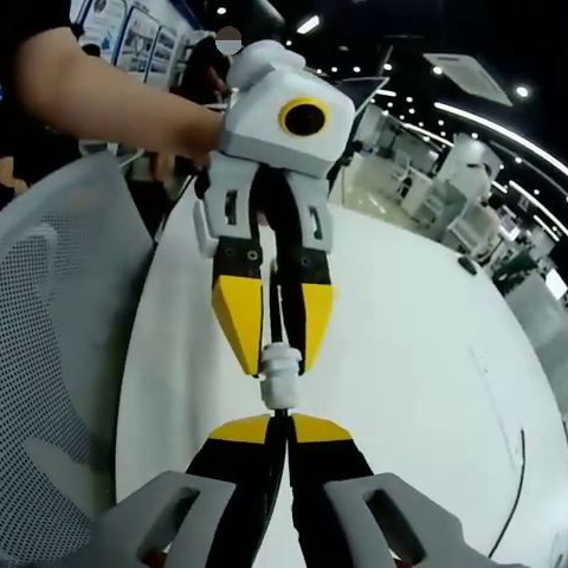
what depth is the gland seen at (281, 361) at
4.5 in
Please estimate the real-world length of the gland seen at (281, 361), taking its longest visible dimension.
1.3 in
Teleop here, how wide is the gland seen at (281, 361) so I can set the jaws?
0.7 in
